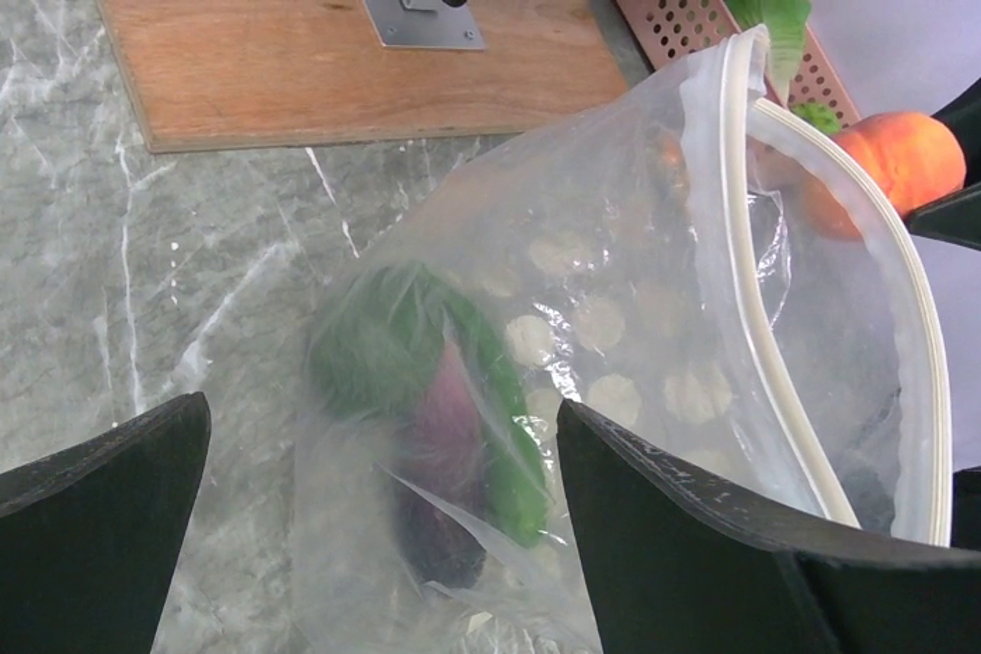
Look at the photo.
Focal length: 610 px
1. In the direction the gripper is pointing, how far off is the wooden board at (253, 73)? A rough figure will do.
About 26 centimetres along the axis.
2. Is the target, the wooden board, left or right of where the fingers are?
left
